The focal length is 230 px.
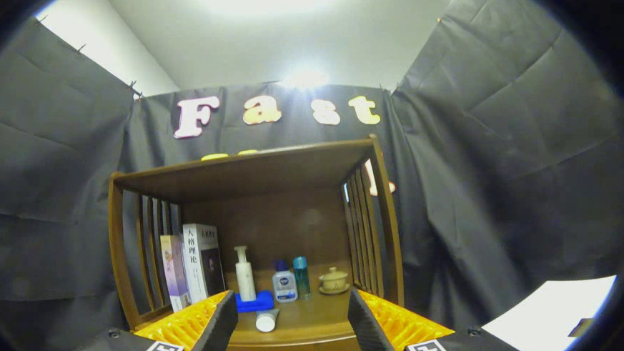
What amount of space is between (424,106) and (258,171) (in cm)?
126.6

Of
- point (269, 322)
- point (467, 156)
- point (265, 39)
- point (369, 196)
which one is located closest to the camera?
point (269, 322)

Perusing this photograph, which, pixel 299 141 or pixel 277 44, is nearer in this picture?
pixel 299 141

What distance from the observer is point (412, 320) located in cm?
8.9

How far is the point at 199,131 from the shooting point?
49.07 inches

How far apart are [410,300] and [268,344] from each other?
1075 millimetres

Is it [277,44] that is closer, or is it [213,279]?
[213,279]

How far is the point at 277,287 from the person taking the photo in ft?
1.742

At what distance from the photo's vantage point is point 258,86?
1.595 metres

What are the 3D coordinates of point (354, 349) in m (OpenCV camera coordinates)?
(0.078, 0.326, 0.281)

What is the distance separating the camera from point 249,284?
1.761 feet

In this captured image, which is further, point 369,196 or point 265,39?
point 265,39

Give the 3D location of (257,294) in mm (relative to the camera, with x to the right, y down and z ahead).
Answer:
(-148, 375, 555)

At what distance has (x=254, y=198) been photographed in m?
0.714

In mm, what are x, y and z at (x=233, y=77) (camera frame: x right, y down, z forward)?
(-1027, -1558, 2807)

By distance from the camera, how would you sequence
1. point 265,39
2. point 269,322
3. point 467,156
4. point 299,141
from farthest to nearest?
1. point 265,39
2. point 299,141
3. point 467,156
4. point 269,322

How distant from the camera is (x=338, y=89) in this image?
65.66 inches

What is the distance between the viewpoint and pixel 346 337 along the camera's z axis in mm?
293

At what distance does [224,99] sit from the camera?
1440mm

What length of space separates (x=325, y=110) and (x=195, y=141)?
0.868m

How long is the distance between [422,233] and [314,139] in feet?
2.869

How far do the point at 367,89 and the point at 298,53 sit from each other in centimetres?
138.8

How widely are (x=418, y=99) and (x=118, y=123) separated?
186.8 centimetres
